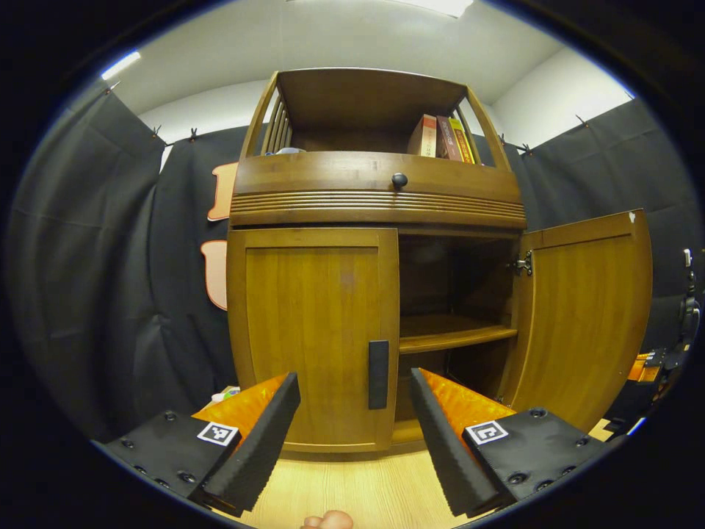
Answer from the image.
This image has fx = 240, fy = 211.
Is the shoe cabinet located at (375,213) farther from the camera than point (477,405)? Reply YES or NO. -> YES
